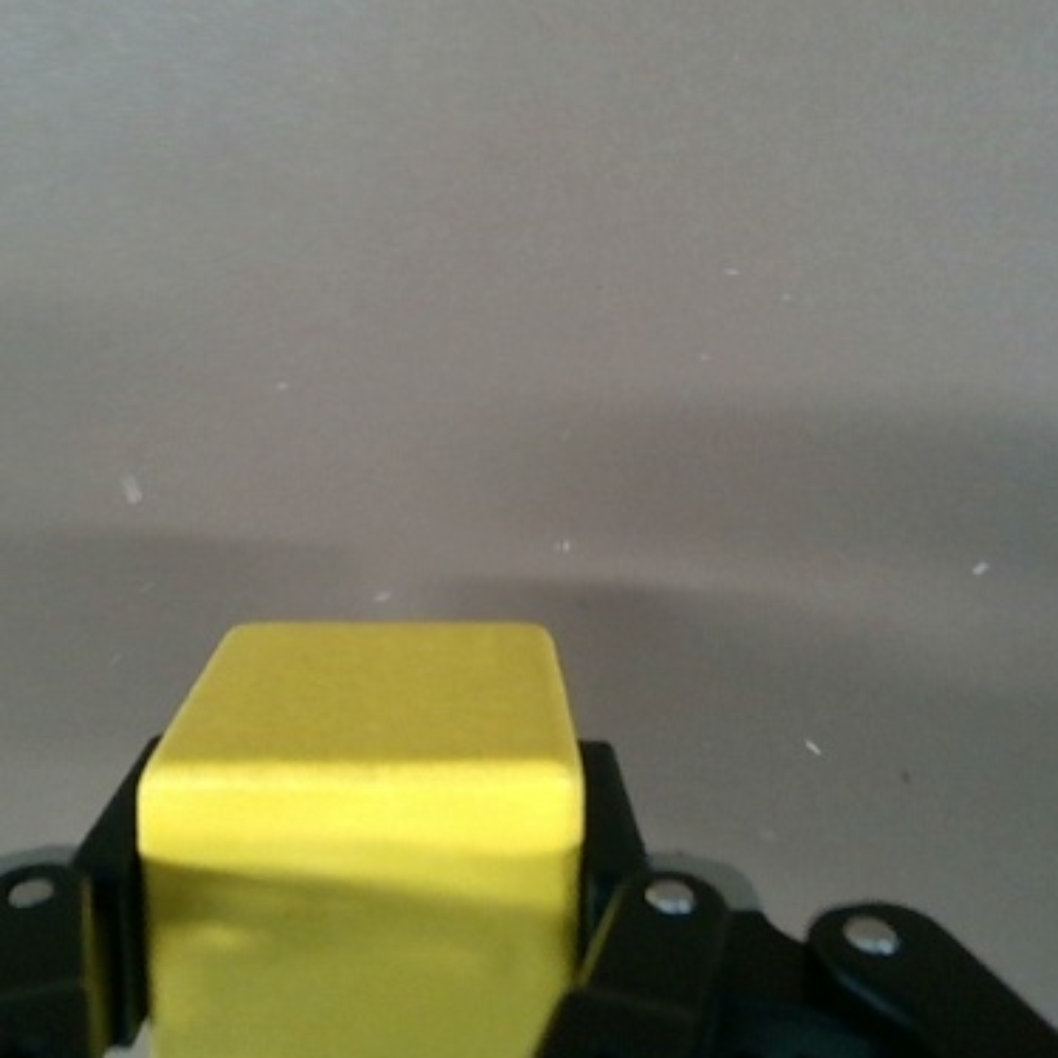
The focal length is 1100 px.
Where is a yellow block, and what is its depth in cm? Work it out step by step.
Position in the image: (360, 793)
Opposite edges: (142, 850), (578, 850)
Size in the image = 578 - 142 = 436 px
Physical size ~ 4.9 cm
Distance from the camera = focal length * physical size / size in the image = 1100 * 4.9 / 436 = 12.4 cm
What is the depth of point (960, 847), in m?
0.252
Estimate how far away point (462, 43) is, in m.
0.228
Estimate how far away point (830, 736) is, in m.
0.250
